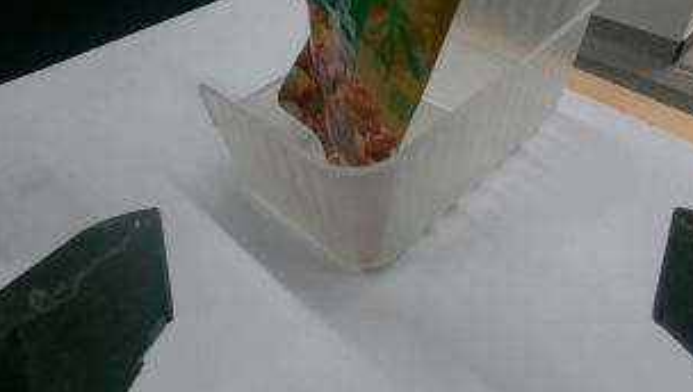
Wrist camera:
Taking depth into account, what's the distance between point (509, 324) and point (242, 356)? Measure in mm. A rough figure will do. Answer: 139 mm
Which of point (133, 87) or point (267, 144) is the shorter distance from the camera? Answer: point (267, 144)
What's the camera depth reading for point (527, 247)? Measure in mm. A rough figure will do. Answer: 287 mm
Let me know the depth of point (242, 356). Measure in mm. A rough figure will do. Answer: 256 mm
